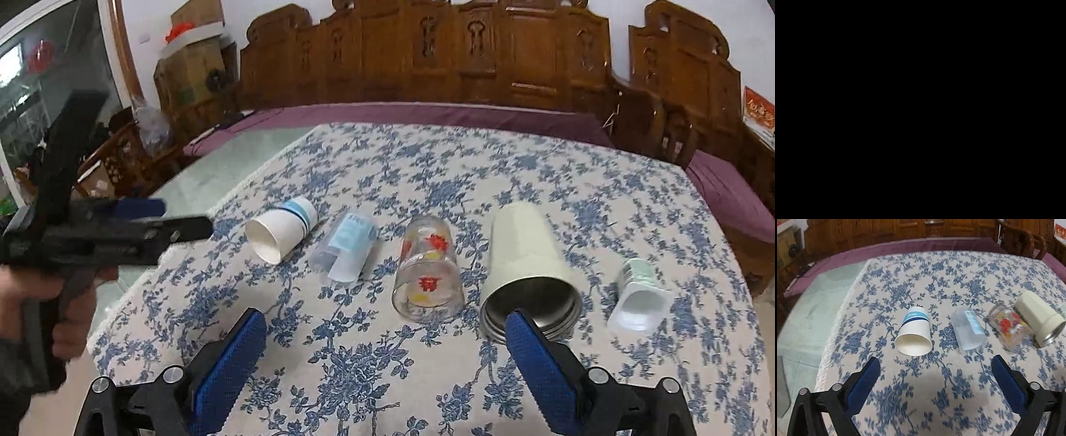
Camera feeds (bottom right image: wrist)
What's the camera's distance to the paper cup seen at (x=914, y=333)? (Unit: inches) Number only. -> 9
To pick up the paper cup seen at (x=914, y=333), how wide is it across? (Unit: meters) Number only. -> 0.06
